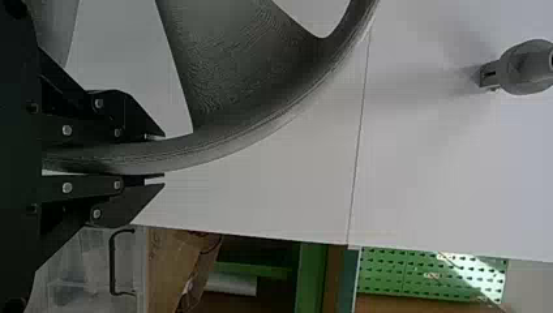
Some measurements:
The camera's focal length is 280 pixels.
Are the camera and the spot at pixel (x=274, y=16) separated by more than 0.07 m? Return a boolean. true
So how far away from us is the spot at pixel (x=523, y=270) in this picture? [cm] 139.4
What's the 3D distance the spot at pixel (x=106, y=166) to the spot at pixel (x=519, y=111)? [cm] 56.8
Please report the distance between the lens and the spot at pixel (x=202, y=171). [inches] 18.3
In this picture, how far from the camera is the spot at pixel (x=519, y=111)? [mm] 443
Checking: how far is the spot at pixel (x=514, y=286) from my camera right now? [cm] 140.2
